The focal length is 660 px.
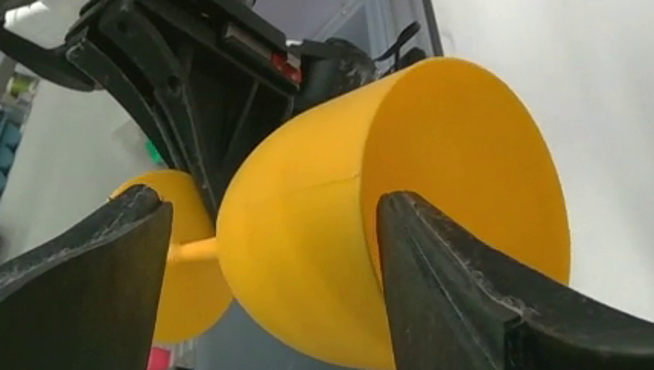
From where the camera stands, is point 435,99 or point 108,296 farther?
point 435,99

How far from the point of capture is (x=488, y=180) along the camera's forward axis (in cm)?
18.8

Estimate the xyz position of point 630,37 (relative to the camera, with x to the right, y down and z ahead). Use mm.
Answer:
(225, -110, 491)

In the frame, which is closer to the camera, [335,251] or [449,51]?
[335,251]

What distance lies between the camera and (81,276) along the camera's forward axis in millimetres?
89

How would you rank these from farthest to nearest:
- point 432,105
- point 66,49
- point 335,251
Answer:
1. point 66,49
2. point 432,105
3. point 335,251

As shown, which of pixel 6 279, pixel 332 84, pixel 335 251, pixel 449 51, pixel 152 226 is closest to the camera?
pixel 6 279

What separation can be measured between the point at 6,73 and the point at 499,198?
39.45 inches

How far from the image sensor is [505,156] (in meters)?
0.191

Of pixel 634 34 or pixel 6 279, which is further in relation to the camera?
pixel 634 34

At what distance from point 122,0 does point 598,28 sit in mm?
394

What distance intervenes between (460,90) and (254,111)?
0.530ft

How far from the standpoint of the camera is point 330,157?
161 millimetres

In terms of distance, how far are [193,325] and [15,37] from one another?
0.543 feet

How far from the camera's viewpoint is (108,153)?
267.3 cm

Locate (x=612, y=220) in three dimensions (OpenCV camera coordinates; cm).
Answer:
(19.2, 2.2, 46.1)

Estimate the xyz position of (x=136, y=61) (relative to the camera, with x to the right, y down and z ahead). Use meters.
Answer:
(-0.086, -0.056, 0.288)

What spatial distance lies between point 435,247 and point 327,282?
0.061m

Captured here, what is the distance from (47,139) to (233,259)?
2650mm

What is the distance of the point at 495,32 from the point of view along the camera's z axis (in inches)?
24.38

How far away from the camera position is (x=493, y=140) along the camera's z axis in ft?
0.620

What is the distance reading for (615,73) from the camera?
0.492 m

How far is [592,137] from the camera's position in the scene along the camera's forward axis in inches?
19.43
